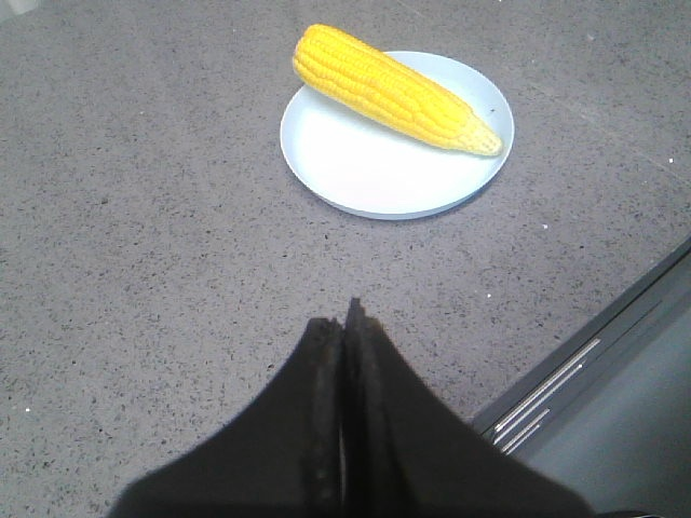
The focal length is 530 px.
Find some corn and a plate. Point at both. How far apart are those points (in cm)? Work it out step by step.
Corn: pixel (337, 64), depth ≈ 41.3 cm
Plate: pixel (368, 169), depth ≈ 41.5 cm
Gap in the image plane ≈ 8.5 cm
Depth gap = 41.5 − 41.3 = 0.2 cm
Distance = √(gap in the image plane² + depth gap²) = √(8.5² + 0.2²) = 8.5 cm
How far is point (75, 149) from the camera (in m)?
0.462
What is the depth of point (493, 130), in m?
0.423
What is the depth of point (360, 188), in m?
0.403
